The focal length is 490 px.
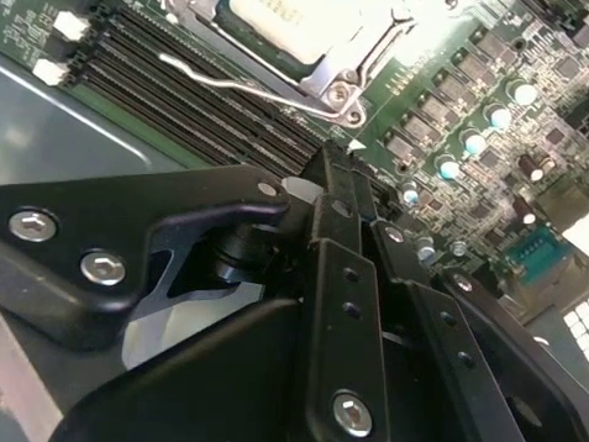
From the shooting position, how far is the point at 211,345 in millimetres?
72

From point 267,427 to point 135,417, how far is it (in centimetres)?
1.7

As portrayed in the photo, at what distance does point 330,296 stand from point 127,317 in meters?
0.03

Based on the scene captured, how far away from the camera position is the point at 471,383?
78 mm

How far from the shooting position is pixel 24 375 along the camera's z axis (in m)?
0.07

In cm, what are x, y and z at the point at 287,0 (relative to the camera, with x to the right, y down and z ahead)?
(-0.3, -7.8, 17.0)

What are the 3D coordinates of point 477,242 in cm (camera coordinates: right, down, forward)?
(8.7, 1.0, 23.2)

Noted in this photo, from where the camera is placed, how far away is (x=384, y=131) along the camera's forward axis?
0.668 feet

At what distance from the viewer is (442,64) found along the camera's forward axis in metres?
0.19

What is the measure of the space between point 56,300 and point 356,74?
0.15m

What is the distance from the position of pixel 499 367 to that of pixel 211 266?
6.4cm

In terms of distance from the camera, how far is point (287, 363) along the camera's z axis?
0.07 m

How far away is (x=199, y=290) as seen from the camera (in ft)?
0.34

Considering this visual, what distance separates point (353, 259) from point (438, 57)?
0.12 metres

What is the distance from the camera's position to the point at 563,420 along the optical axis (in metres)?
0.09

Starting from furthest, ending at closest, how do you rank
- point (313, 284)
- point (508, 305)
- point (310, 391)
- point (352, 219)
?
point (508, 305), point (352, 219), point (313, 284), point (310, 391)

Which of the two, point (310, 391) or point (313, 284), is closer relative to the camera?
point (310, 391)

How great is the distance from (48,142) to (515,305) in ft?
0.70

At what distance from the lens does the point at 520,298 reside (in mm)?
225

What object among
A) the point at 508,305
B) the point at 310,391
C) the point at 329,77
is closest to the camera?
the point at 310,391

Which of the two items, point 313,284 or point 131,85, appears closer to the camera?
point 313,284

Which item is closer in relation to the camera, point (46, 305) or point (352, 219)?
point (46, 305)

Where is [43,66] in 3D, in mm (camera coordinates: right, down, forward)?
(-91, -57, 177)
